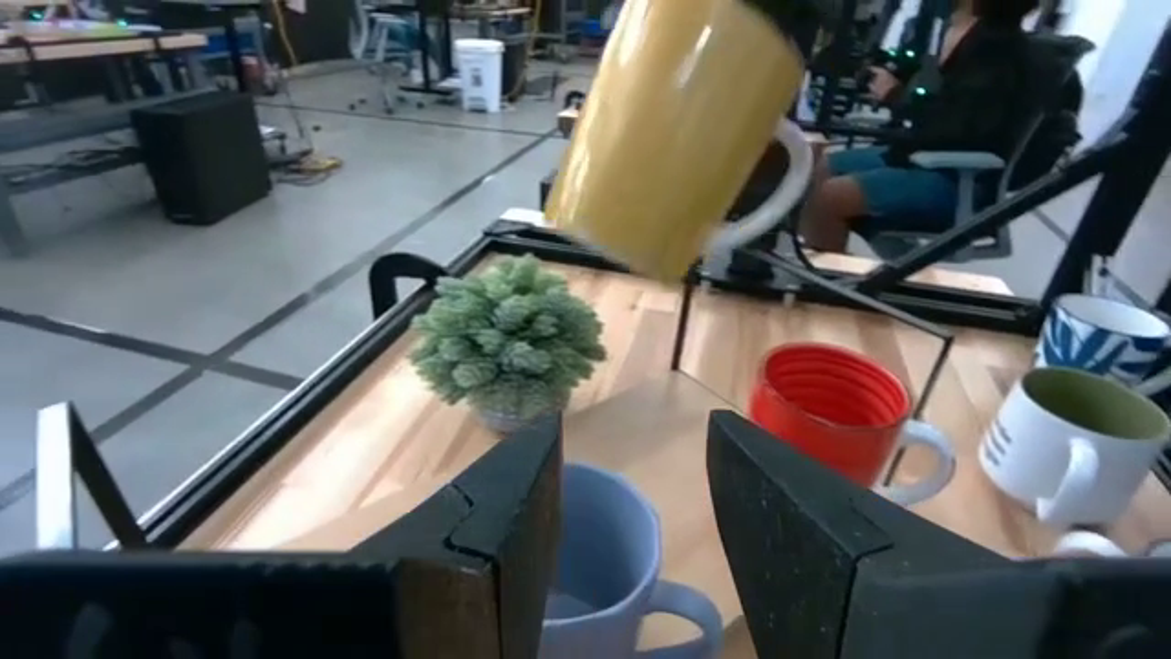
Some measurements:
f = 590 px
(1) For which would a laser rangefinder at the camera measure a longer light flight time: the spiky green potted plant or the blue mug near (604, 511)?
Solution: the spiky green potted plant
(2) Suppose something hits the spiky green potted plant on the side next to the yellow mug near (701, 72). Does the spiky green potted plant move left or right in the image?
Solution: left
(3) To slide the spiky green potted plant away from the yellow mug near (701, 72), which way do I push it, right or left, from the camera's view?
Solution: left
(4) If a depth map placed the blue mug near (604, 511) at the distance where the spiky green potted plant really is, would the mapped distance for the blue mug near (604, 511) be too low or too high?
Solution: too high
